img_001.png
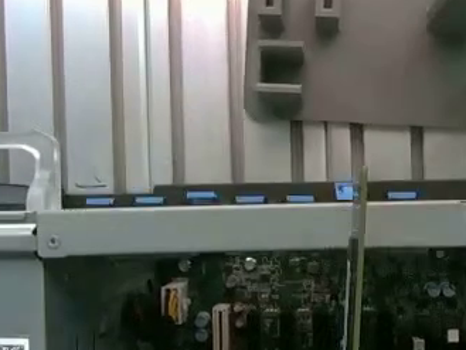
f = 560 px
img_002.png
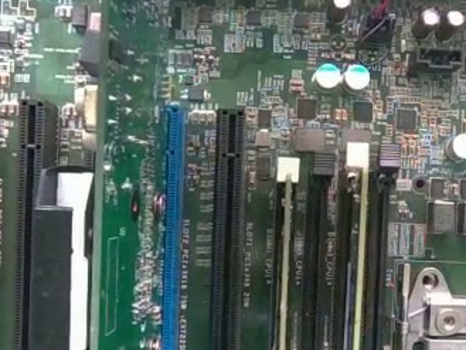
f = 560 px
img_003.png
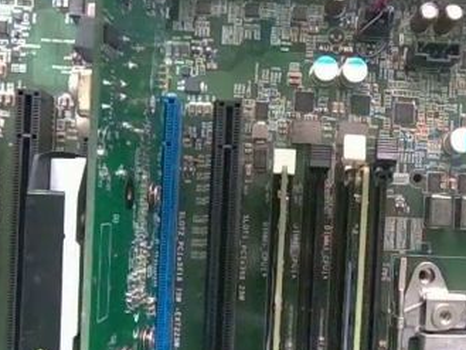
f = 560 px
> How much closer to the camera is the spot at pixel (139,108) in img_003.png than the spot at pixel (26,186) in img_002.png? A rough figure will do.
4 centimeters
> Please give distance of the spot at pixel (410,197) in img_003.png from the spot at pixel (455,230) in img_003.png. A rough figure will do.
2 centimeters
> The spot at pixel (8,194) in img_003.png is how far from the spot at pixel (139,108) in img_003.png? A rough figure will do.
7 centimeters
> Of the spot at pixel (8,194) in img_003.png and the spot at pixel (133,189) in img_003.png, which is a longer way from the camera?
The spot at pixel (8,194) in img_003.png
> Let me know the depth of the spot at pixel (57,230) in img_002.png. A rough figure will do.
12 centimeters
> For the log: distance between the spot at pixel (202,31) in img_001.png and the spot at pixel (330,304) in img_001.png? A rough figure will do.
20 centimeters
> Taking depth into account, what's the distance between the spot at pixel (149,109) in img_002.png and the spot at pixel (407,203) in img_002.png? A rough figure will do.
9 centimeters
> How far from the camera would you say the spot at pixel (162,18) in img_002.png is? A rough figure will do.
17 centimeters
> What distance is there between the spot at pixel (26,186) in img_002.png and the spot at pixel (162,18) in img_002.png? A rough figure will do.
7 centimeters
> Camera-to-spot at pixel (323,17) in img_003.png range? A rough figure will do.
19 centimeters
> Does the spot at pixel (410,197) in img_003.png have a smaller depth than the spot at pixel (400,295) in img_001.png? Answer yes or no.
Yes
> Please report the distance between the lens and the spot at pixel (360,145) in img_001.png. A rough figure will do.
37 centimeters
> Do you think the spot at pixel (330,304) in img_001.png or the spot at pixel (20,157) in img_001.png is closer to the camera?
The spot at pixel (330,304) in img_001.png
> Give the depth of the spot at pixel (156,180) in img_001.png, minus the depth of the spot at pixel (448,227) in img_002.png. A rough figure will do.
21 centimeters
